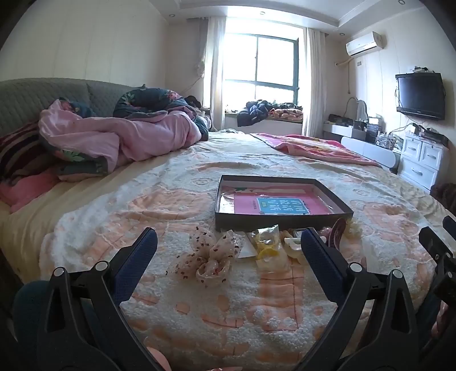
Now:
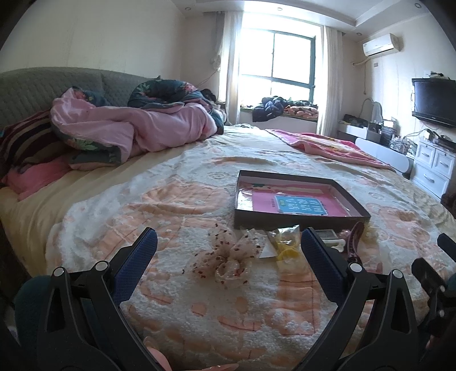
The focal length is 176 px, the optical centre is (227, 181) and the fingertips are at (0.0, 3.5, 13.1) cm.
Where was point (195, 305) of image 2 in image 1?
[179, 304]
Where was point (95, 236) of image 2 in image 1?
[85, 243]
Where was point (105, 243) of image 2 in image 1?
[94, 249]
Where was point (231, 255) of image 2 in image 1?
[210, 256]
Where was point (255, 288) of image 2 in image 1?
[236, 286]
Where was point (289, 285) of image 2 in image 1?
[270, 282]
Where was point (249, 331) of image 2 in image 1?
[232, 328]
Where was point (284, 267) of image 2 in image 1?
[264, 266]
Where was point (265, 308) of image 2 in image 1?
[246, 305]
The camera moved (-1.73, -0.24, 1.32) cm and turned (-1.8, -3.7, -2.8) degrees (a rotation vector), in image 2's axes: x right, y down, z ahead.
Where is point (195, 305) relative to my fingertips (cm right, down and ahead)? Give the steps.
In image 1: (179, 304)
Lens distortion: too large to triangulate
Depth ≈ 16.5 cm
Right of the camera ≈ -3.7 cm
Down from the camera ≈ 14.3 cm
Offset = (right, down, depth) - fingertips = (-3.7, 14.3, 16.5) - (0.0, 3.5, 13.1) = (-3.7, 10.8, 3.4) cm
Between the fingers? no
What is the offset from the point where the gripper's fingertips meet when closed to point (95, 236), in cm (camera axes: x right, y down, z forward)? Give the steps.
In image 1: (85, 243)
Lens distortion: too large to triangulate
Depth ≈ 22.5 cm
Right of the camera ≈ -22.2 cm
Down from the camera ≈ 9.2 cm
Offset = (right, down, depth) - fingertips = (-22.2, 9.2, 22.5) - (0.0, 3.5, 13.1) = (-22.2, 5.7, 9.4) cm
Between the fingers? no
